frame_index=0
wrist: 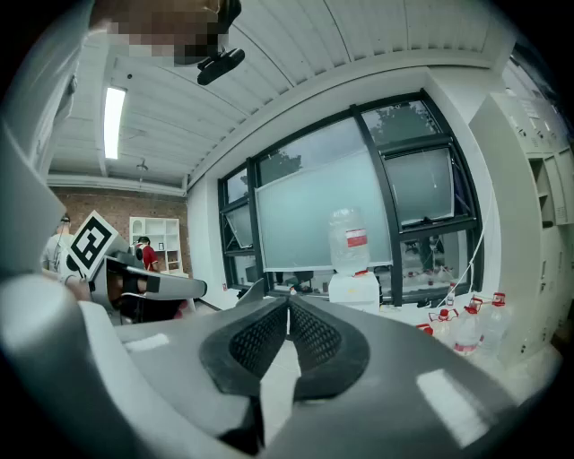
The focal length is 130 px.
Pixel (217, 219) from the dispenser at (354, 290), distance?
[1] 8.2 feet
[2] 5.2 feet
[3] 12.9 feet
1
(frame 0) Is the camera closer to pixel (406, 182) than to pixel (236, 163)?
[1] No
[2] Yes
2
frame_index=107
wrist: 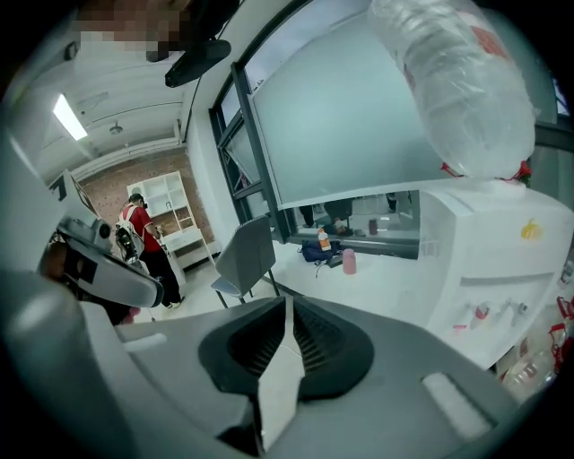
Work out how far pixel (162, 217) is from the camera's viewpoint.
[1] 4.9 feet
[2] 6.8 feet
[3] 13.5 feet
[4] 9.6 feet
2
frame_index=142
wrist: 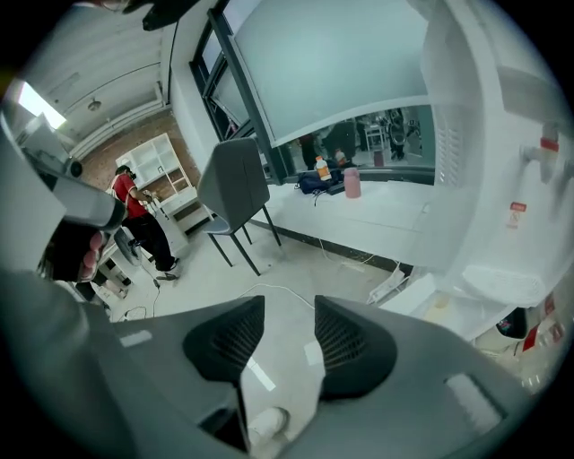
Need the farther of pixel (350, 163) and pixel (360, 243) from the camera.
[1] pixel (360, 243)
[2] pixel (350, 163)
2
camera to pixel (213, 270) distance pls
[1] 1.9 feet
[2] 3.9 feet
2
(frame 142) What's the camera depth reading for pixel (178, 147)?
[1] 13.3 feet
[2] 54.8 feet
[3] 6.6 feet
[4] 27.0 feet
3
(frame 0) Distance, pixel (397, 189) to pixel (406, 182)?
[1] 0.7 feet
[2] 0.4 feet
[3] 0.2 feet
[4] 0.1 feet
2
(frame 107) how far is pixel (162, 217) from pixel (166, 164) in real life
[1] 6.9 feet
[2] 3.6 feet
2
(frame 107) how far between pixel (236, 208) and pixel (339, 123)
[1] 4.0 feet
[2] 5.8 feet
2
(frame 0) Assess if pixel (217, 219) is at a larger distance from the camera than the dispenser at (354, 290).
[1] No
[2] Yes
2
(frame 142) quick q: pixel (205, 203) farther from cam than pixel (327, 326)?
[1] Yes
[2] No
1
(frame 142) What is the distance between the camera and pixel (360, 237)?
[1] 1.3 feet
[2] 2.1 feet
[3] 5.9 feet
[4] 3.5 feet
2
